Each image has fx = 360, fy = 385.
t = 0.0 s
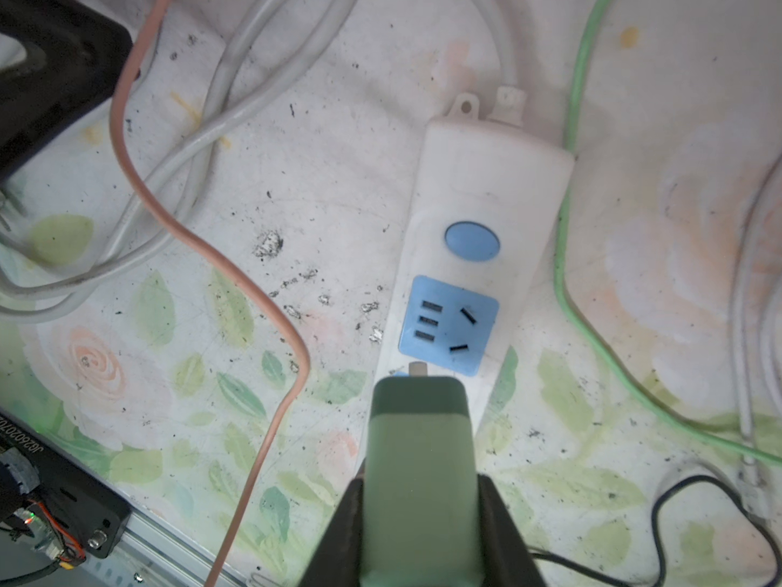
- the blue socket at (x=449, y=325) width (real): 1.3 in
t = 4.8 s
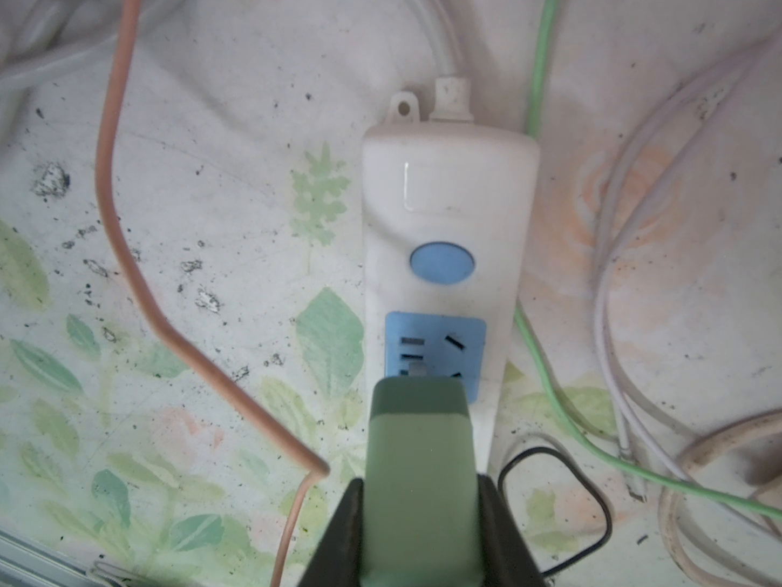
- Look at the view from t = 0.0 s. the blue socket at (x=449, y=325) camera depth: 5.7 in
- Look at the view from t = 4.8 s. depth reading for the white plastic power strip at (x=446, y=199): 4.1 in
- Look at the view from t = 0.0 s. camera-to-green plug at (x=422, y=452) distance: 3.3 in
